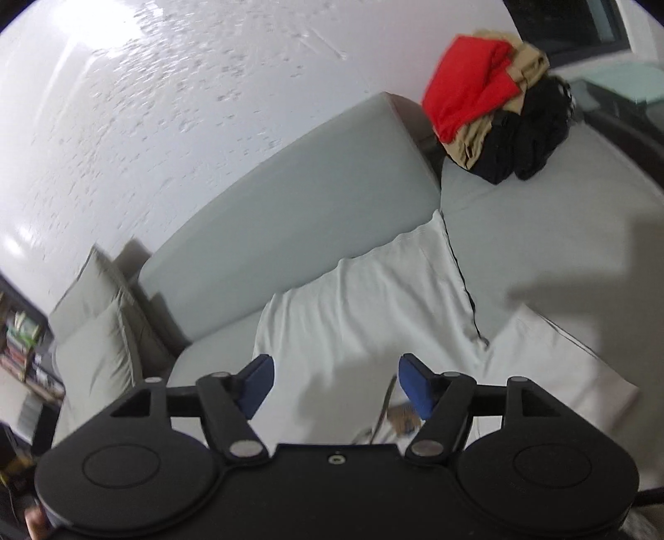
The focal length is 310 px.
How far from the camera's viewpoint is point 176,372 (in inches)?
30.03

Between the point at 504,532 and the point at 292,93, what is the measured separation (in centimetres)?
68.6

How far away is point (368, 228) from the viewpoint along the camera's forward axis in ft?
1.88

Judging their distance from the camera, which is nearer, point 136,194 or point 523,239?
point 523,239

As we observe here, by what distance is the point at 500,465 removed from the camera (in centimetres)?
4.9

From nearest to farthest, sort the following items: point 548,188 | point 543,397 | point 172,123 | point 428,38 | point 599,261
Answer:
point 543,397
point 599,261
point 548,188
point 428,38
point 172,123

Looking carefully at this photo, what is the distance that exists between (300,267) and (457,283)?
1.108 feet

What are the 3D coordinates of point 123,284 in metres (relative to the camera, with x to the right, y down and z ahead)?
(-0.657, -0.021, 0.773)

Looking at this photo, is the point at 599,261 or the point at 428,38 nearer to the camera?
the point at 599,261

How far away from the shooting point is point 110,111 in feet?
1.73

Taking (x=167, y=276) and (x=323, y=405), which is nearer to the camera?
(x=323, y=405)

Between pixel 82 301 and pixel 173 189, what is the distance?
0.56 m

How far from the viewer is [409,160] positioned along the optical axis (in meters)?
0.50

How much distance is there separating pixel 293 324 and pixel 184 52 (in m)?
0.64

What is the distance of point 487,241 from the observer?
0.40 metres

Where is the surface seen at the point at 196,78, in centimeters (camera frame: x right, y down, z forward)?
(-31.4, -46.2, 50.2)

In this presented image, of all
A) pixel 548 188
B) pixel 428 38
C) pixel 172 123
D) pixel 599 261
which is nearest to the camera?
pixel 599 261

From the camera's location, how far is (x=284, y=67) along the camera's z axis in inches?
19.63

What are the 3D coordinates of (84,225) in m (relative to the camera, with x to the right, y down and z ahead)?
(-0.884, -0.229, 0.781)

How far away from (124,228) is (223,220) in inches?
17.68

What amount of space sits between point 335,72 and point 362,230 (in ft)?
1.08

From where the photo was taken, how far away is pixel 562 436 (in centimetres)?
5.3

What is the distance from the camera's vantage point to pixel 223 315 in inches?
29.57
